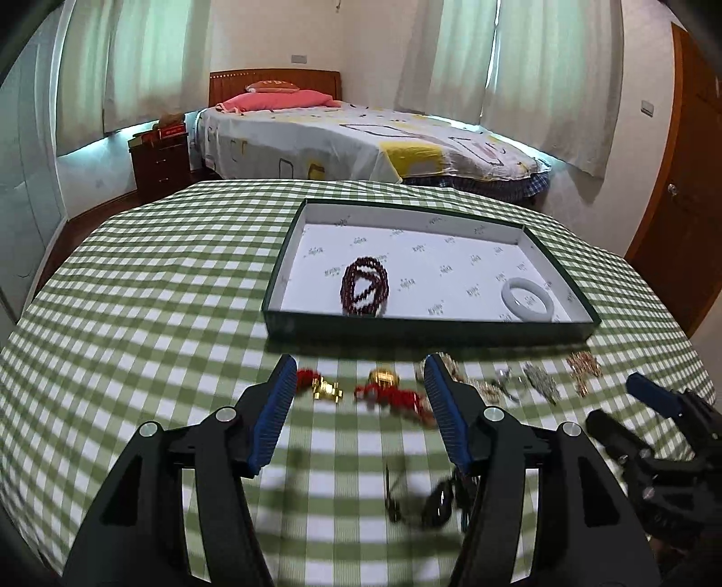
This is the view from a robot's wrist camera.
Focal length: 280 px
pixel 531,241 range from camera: 35 centimeters.
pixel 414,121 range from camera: 131 centimeters.
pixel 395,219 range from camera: 37 centimeters.
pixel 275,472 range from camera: 13 centimeters.
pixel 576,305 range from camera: 26 centimeters.
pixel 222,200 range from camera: 42 centimeters.
